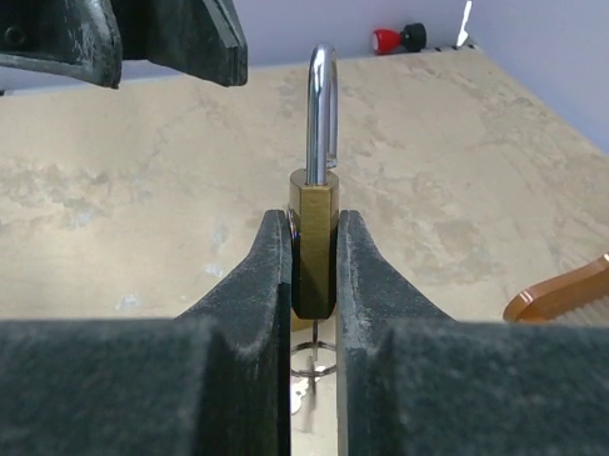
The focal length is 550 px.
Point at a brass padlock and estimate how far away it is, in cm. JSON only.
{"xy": [313, 181], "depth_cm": 12.2}
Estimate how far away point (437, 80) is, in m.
0.72
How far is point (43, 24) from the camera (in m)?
0.16
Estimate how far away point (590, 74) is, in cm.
62.9
